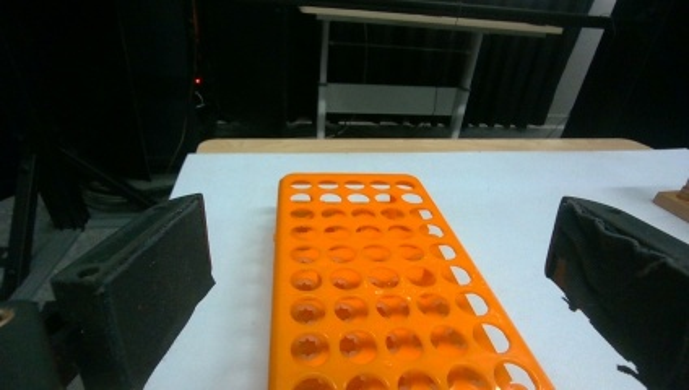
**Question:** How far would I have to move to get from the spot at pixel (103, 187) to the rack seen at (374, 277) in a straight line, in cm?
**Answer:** Approx. 144.1 centimeters

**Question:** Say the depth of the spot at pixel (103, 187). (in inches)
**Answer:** Approx. 51.7 inches

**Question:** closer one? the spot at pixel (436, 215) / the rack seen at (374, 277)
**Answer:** The rack seen at (374, 277)

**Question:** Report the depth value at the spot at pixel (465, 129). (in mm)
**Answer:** Approx. 2427 millimeters

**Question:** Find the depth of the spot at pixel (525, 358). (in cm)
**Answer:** Approx. 16.8 centimeters

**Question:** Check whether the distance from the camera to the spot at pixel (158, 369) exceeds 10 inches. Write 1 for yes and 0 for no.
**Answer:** 0

